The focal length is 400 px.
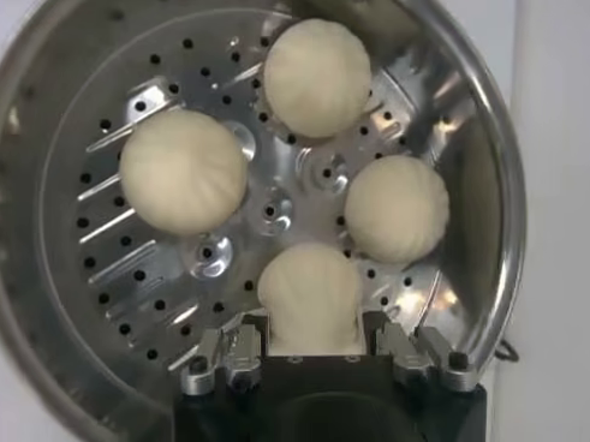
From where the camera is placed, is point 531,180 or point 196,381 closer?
point 196,381

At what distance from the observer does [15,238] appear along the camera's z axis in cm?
20.2

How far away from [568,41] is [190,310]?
0.52m

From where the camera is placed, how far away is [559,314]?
0.43 meters

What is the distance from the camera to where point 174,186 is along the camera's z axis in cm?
21.2

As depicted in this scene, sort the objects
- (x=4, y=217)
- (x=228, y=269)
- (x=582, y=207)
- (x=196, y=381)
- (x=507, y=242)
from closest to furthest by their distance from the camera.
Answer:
(x=196, y=381), (x=4, y=217), (x=507, y=242), (x=228, y=269), (x=582, y=207)

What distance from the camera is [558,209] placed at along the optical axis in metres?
0.44

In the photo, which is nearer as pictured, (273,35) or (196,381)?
(196,381)

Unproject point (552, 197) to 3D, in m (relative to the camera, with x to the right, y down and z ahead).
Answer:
(0.292, -0.027, 0.448)

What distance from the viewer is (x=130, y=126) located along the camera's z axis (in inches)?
9.96

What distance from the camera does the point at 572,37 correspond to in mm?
463

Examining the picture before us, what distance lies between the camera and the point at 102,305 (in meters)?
0.24

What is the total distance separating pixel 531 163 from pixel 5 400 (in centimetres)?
59.2

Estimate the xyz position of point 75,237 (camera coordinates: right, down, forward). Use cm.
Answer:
(-13.2, 1.0, 23.8)

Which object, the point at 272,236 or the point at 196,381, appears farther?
the point at 272,236

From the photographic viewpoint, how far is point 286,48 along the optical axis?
0.24 m

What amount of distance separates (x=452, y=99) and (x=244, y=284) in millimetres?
181

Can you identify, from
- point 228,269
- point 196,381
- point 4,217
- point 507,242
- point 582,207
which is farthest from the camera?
point 582,207

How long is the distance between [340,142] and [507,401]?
33.1cm

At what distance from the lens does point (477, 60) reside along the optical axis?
24.0 cm

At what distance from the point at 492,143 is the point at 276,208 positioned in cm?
13.9

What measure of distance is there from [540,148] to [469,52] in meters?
0.30

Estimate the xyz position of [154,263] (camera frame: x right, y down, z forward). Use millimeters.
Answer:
(-88, 27, 248)
